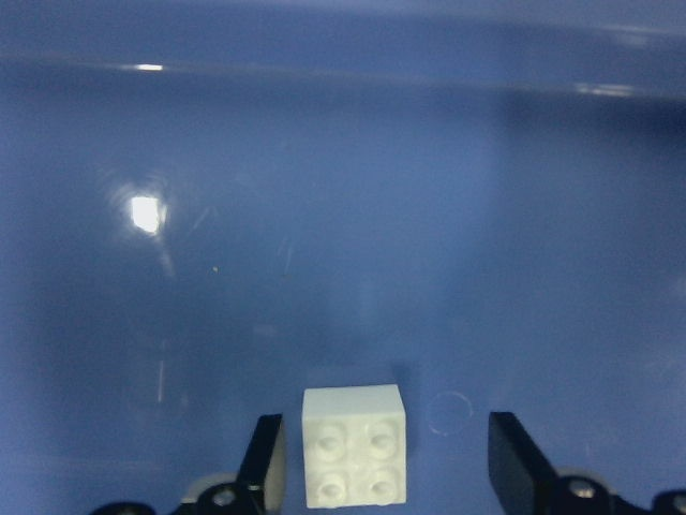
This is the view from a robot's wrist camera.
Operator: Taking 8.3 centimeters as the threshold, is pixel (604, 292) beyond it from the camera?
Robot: Yep.
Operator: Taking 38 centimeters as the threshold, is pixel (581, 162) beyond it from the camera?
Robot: Nope.
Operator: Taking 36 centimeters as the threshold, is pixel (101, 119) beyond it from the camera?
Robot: Nope.
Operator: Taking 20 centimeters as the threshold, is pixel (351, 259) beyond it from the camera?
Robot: Nope.
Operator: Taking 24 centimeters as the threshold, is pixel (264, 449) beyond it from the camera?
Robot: Nope.
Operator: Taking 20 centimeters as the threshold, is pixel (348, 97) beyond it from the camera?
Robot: Nope.
